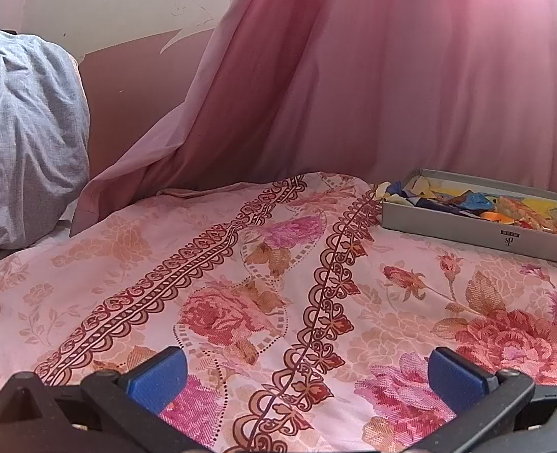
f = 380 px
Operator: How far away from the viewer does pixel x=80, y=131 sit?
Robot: 54.9cm
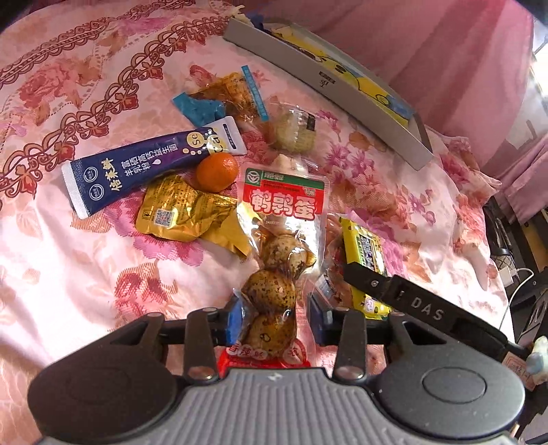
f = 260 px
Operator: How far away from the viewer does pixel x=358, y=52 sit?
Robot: 50.1cm
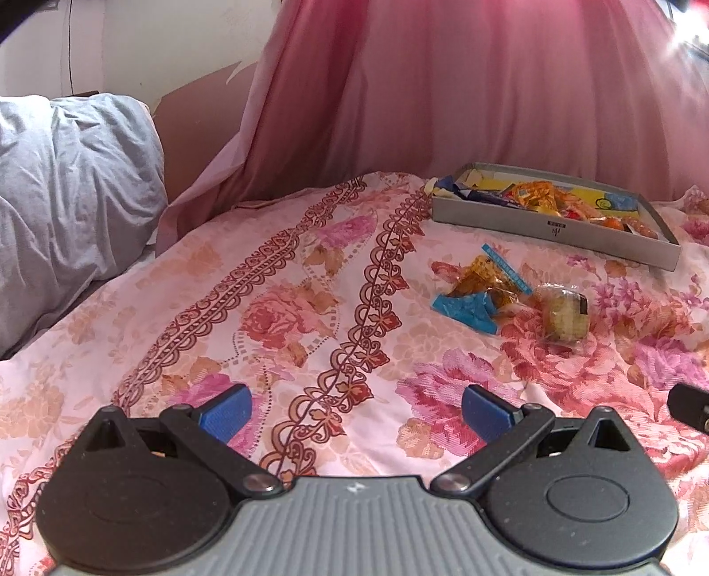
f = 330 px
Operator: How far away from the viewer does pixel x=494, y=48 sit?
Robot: 48.0cm
